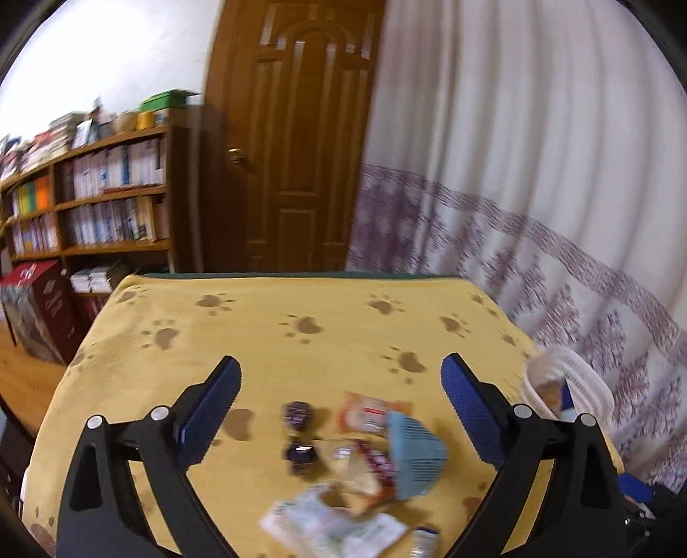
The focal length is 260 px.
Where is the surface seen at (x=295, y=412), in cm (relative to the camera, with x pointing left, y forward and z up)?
(4.8, 25.1, -13.5)

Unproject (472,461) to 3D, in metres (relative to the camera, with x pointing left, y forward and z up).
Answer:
(-0.154, 0.229, -0.209)

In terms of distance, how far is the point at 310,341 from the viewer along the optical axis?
15.05 inches

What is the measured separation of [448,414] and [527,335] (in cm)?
35.5

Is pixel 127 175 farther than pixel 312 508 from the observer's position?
Yes

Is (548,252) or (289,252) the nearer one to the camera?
(548,252)

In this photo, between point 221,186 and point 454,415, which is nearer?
point 454,415

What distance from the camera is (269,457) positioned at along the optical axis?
0.726ft

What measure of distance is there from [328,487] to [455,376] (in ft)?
0.572

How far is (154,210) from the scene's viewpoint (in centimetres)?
93.5

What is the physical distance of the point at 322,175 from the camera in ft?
4.046

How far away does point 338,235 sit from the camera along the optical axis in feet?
4.607

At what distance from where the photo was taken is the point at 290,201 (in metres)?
1.266

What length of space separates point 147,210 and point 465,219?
4.153 ft

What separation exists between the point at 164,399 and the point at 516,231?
751mm

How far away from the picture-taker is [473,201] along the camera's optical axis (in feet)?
2.237

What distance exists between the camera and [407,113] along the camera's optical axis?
2.666 ft

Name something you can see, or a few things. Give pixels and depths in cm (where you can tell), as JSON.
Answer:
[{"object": "light blue packet", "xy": [414, 456], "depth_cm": 17.9}, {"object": "pale crumpled bag", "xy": [330, 521]}]
